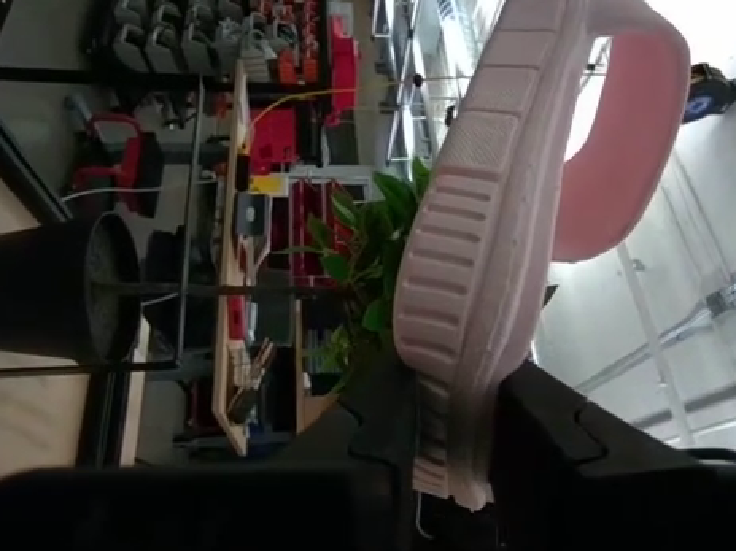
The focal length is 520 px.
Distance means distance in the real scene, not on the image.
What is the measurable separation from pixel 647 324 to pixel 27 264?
3.128 m

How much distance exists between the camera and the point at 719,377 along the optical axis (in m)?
2.480

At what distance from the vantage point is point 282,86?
2.786 meters

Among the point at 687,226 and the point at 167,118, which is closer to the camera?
the point at 687,226

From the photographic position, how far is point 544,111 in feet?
0.280

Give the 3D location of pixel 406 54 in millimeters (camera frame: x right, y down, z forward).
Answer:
(395, -2257, 5243)

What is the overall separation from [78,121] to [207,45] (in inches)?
29.24

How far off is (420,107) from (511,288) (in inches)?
208.09

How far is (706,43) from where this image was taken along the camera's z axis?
2.603m

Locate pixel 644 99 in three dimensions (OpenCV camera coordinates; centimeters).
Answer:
(7.4, -4.7, 13.3)

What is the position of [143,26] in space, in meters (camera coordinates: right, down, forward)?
(-1.157, -1.293, 2.721)

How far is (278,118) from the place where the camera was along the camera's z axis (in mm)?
2789

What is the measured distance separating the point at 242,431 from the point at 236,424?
0.701 ft

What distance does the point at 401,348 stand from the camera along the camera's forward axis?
0.291 ft

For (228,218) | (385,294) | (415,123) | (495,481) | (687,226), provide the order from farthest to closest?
(415,123), (687,226), (228,218), (385,294), (495,481)

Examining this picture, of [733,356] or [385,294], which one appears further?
[733,356]

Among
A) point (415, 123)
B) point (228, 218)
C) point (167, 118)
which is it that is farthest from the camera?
point (415, 123)

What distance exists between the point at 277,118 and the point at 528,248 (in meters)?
2.874

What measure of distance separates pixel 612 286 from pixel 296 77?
7.785 ft

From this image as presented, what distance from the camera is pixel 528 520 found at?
0.229 feet

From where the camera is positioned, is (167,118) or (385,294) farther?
(167,118)

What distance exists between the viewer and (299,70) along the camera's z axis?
280.1 cm

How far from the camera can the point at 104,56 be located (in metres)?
2.683
